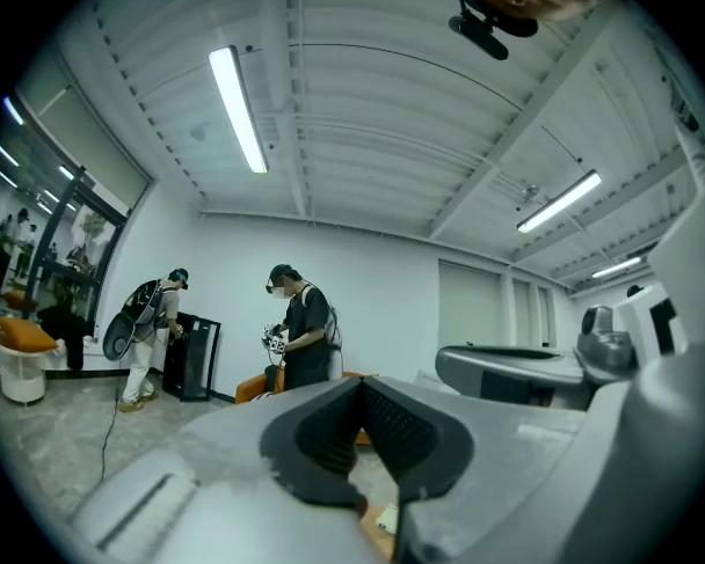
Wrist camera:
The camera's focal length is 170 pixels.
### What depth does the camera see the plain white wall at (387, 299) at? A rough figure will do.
230 cm

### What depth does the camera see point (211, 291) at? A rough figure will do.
210 cm

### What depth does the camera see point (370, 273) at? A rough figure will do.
239 cm

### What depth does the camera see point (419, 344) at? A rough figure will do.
213 cm

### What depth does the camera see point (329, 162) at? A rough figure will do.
171 cm

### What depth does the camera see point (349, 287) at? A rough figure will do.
231 cm

